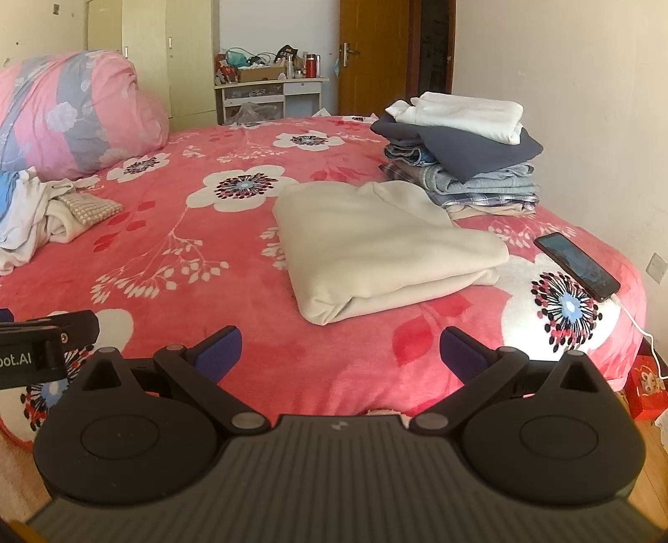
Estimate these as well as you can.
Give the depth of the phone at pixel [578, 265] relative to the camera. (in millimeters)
372
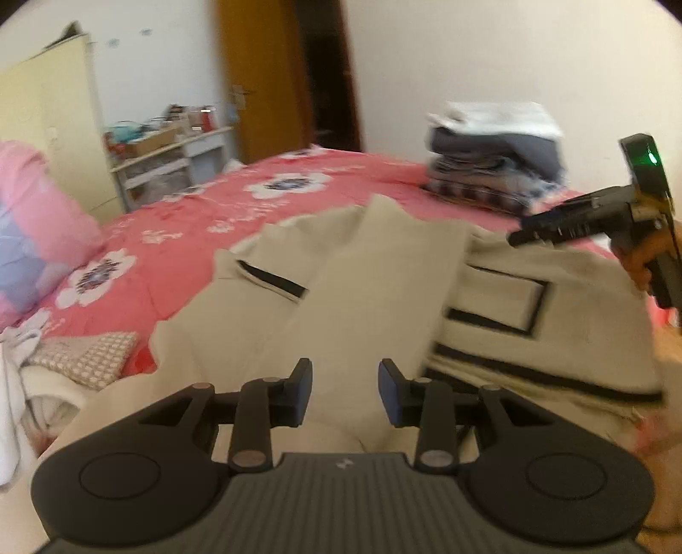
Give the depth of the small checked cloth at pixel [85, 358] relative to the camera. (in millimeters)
271
